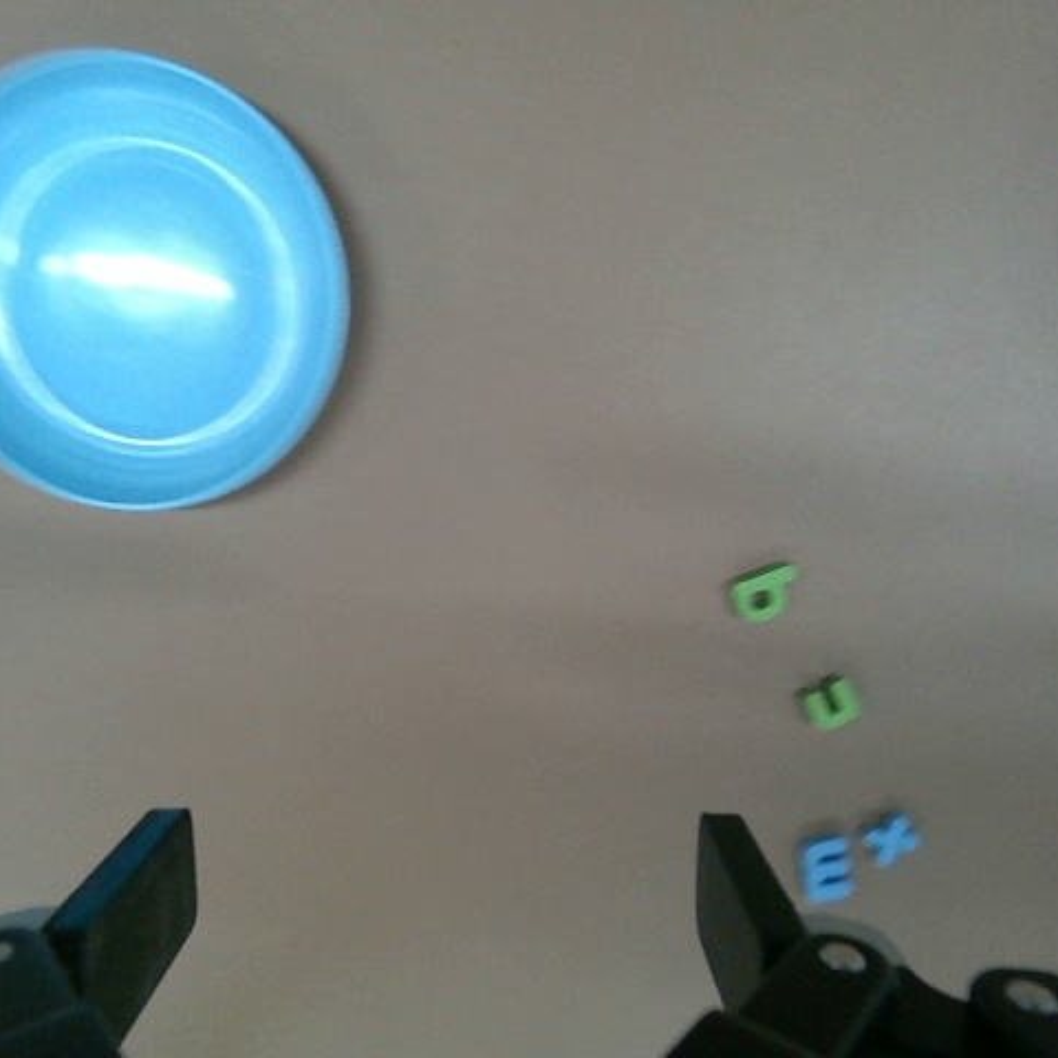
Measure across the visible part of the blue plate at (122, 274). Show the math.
Actual span ~ 20.0 cm
Edges: (119, 51), (119, 505)
Apparent span = 505 - 51 = 454 px
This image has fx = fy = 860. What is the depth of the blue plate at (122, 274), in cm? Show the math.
Depth = focal length * actual span / apparent span = 860 * 20.0 / 454 = 37.9 cm
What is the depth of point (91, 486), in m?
0.41
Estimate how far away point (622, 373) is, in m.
0.42
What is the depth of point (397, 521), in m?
0.43
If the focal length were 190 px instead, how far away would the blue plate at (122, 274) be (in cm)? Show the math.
Depth = focal length * actual span / apparent span = 190 * 20.0 / 454 = 8.4 cm
